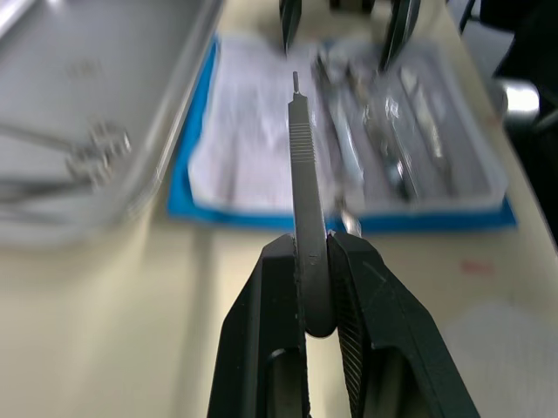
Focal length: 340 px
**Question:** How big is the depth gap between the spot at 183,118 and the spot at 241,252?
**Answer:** 4.5 cm

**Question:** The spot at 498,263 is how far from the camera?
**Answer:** 16.4 cm

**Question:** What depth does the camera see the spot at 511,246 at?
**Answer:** 16.9 cm

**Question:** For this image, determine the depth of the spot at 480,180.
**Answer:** 18.5 cm

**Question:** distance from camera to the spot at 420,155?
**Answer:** 19.5 cm

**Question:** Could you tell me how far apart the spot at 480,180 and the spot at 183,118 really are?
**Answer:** 17.5 cm

